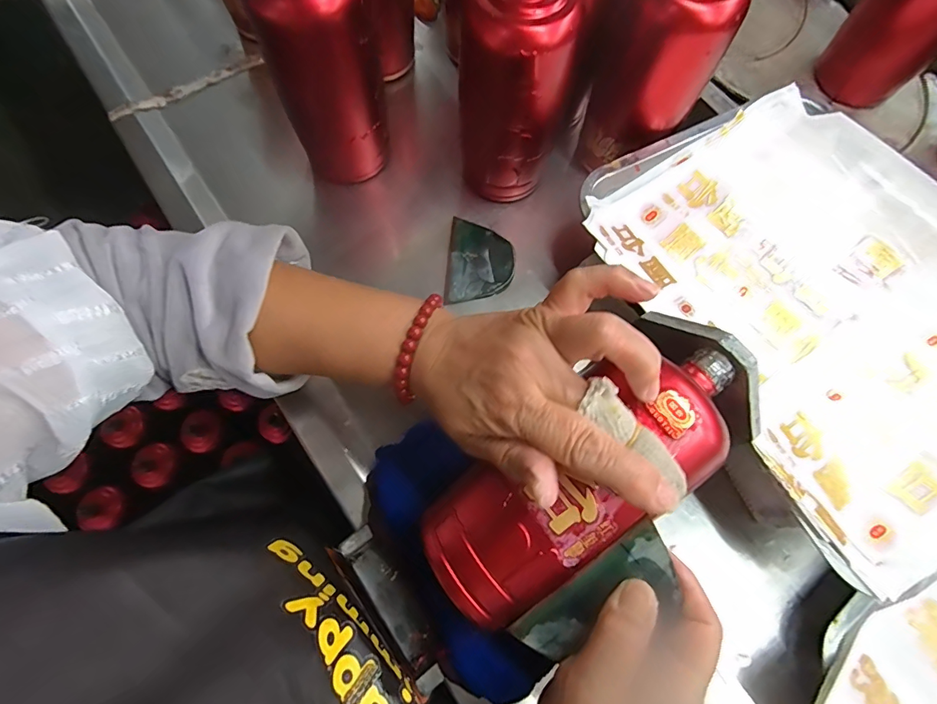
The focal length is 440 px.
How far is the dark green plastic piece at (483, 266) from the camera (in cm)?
39.4
